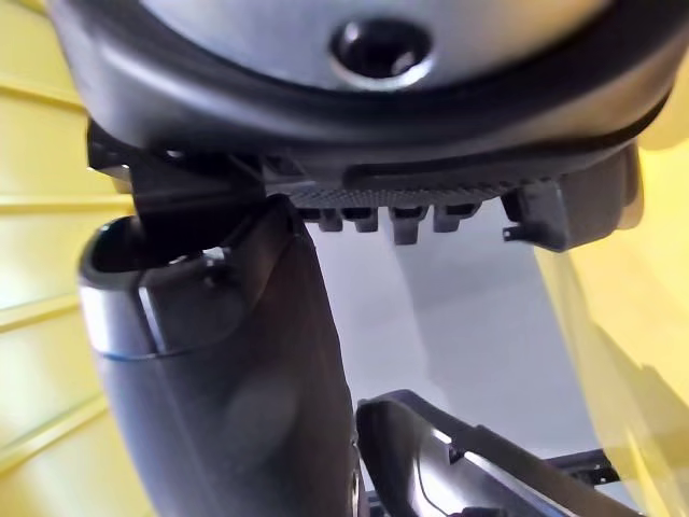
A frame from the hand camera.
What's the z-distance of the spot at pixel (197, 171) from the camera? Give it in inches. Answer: Around 2.4 in
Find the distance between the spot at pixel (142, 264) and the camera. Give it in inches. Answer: Around 2.4 in
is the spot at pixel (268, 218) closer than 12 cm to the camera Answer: Yes
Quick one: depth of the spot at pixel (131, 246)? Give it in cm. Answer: Around 6.2 cm
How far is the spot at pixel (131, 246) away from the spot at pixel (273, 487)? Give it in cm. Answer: Around 5.5 cm
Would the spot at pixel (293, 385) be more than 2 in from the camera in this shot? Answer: Yes
